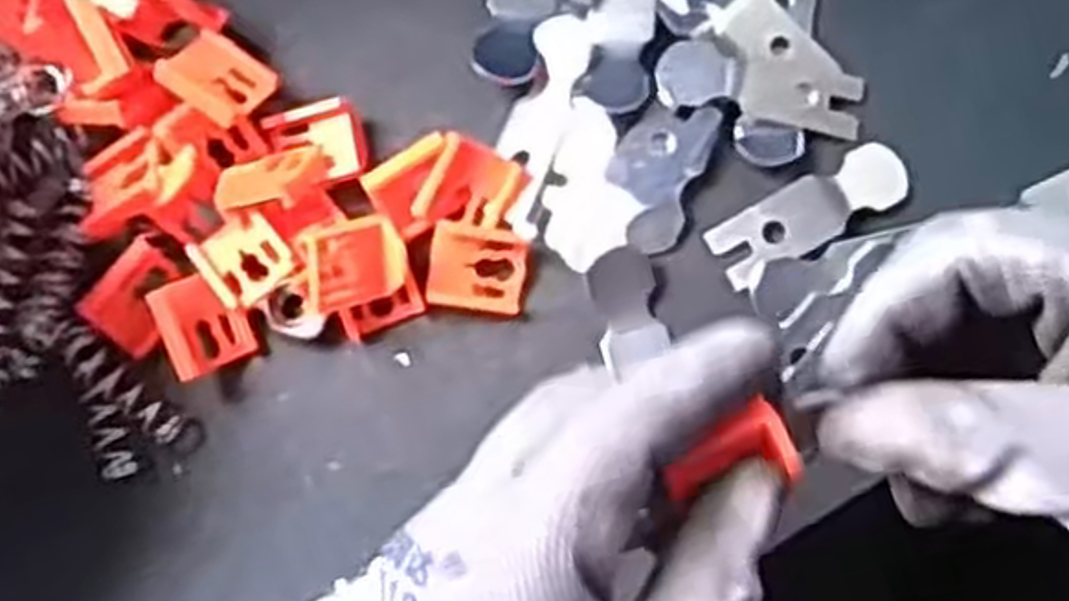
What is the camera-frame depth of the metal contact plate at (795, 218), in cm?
41.1
